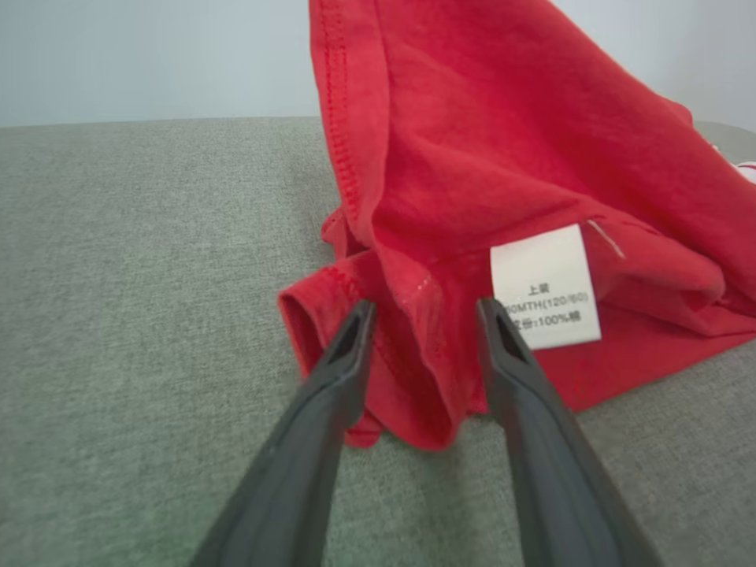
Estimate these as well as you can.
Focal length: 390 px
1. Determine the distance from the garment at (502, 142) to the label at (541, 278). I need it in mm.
About 59 millimetres.
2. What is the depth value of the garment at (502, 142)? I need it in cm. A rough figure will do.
Roughly 14 centimetres from the viewpoint.
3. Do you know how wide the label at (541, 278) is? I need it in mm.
About 25 millimetres, judging by the image.
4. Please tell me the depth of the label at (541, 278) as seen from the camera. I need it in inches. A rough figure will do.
That's 4 inches.
